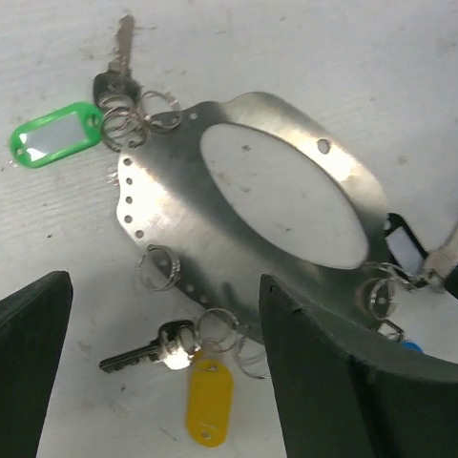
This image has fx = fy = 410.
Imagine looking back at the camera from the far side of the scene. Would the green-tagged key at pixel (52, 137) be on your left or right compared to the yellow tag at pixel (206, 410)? right
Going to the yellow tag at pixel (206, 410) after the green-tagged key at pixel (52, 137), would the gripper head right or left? right
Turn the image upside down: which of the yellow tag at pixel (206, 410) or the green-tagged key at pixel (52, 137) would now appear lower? the green-tagged key
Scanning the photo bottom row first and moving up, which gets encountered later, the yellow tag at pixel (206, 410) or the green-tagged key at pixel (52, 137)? the green-tagged key
